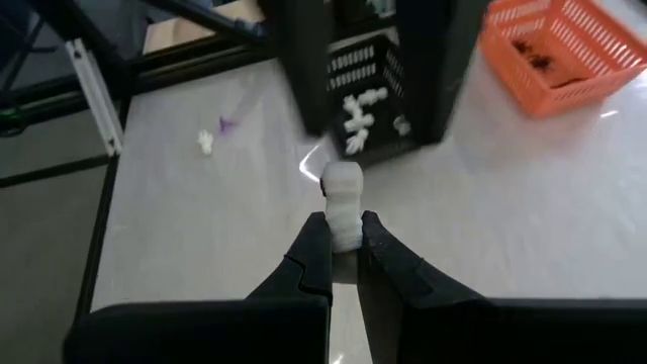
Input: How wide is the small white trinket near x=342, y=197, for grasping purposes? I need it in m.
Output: About 0.010 m
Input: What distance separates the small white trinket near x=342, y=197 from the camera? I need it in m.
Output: About 0.095 m
